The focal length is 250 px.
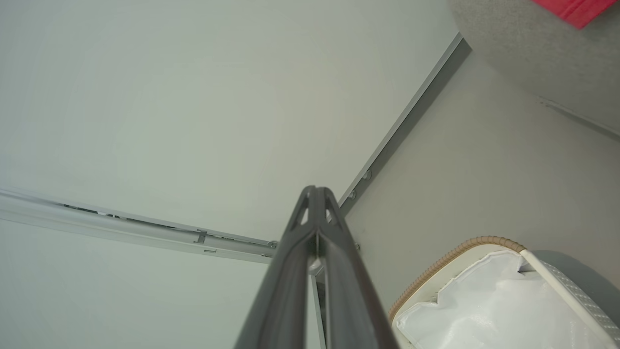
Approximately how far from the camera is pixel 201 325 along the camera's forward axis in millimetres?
587

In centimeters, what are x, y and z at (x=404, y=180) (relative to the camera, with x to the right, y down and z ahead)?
(26.0, 1.7, 66.8)

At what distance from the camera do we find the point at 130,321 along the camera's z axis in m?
0.528

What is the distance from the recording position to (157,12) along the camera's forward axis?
1.489 ft

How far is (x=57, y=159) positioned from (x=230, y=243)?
524mm

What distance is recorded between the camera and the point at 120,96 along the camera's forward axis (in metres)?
0.532

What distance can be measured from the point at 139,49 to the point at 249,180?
1.324 ft

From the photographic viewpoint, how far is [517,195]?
407 millimetres

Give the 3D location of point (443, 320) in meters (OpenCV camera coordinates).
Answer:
(0.224, 0.244, 0.401)

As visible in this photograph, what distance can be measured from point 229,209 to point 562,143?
2.590 ft

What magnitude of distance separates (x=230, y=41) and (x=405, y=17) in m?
0.377

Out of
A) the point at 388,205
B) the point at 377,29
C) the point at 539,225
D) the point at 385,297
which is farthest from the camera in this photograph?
the point at 388,205

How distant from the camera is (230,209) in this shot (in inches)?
30.67

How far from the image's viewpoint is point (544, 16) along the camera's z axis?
0.169m

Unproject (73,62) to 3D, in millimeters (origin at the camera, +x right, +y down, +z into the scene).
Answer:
(-494, -233, 476)

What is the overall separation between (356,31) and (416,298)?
0.535 metres

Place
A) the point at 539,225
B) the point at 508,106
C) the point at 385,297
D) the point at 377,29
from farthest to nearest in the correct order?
the point at 385,297, the point at 377,29, the point at 508,106, the point at 539,225

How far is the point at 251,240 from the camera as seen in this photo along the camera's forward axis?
0.878m

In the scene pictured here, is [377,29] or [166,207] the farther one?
[166,207]

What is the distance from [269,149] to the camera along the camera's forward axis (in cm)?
66.7

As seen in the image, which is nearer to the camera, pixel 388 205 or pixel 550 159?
pixel 550 159

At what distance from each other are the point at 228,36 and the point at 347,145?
395mm

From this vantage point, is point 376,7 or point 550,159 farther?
point 376,7
